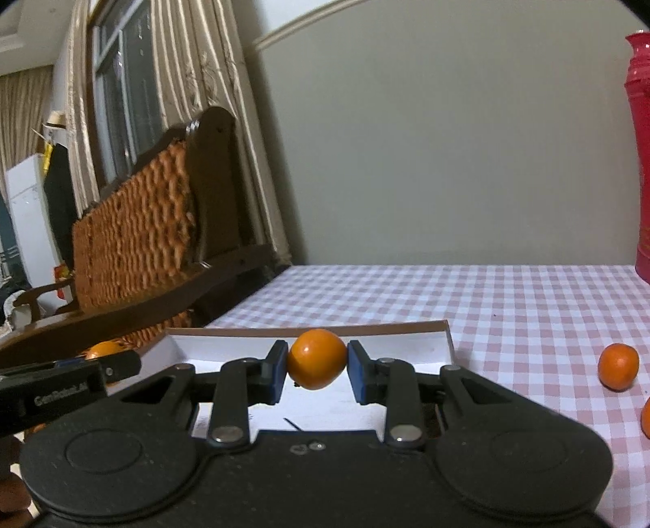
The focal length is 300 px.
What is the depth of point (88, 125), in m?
1.31
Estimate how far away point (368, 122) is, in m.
0.51
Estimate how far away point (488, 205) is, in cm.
44.2
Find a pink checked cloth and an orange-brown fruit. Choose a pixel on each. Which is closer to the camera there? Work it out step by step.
Pink checked cloth: at (533, 329), depth ≈ 26.0 cm
Orange-brown fruit: at (317, 358), depth ≈ 12.9 cm
Compare the depths: 12.9 < 26.0
Closer to the camera: orange-brown fruit
